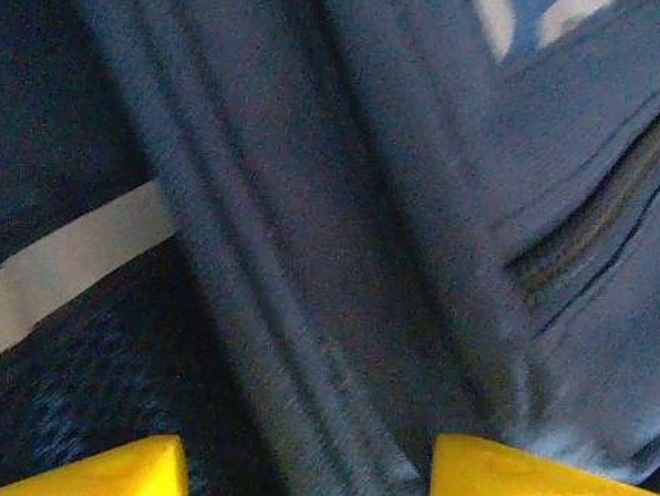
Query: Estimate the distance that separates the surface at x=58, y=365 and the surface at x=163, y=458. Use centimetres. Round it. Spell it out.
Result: two centimetres
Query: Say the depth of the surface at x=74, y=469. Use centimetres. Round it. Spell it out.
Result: eight centimetres
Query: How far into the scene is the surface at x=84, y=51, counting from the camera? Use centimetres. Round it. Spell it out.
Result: nine centimetres
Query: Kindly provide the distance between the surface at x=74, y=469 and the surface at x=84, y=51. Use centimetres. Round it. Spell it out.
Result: six centimetres
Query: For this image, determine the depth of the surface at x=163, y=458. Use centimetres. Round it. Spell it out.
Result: eight centimetres
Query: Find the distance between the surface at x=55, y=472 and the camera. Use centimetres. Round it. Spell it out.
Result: eight centimetres
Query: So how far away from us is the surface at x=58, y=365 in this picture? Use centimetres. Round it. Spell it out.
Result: nine centimetres
